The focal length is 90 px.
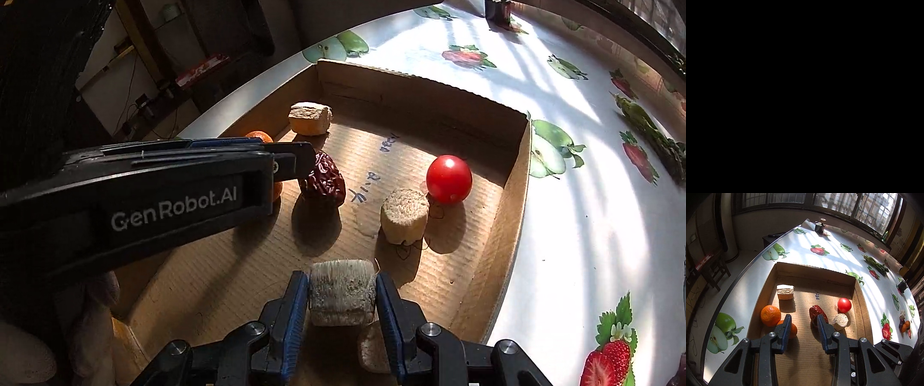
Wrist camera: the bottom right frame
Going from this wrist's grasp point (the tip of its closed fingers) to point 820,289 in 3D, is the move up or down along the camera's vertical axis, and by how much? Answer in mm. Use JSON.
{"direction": "up", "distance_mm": 42}

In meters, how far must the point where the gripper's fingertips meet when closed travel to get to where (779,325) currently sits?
0.045

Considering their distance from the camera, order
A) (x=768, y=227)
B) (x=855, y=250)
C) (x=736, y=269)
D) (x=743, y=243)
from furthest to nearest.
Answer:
(x=743, y=243), (x=736, y=269), (x=768, y=227), (x=855, y=250)

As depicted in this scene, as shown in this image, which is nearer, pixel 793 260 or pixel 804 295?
pixel 804 295

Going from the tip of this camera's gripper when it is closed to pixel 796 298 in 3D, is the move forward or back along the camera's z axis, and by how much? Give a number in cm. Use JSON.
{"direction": "forward", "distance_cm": 5.3}

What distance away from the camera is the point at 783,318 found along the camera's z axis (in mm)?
157

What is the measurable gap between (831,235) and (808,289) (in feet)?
1.563

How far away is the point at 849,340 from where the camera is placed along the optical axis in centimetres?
6.9

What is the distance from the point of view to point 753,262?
0.635ft

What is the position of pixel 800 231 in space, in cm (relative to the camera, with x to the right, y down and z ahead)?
(-2.2, -32.4, 40.4)

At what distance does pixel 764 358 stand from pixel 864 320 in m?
0.188

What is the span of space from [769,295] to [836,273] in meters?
0.156

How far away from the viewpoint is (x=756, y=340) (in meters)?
0.072

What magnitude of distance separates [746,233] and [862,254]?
175.7 centimetres

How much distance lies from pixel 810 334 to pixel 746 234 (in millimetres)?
1836

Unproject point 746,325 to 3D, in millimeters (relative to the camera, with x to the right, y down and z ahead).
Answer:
(-107, 61, 137)

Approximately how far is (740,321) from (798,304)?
0.398 feet

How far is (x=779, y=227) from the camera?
105.0 cm

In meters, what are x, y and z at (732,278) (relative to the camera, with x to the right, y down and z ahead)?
(-1.085, -0.209, 1.047)

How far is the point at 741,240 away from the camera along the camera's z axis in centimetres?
123.8

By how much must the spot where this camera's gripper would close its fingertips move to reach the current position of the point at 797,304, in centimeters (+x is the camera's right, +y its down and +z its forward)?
(-1.2, -1.2, 4.7)

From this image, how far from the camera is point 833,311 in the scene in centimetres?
18.1

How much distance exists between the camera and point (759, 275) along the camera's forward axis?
0.628ft

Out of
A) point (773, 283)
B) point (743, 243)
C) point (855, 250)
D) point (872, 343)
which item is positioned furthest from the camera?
point (743, 243)

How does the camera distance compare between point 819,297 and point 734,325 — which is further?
point 819,297

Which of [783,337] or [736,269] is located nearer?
[783,337]

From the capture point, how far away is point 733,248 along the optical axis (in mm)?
1154
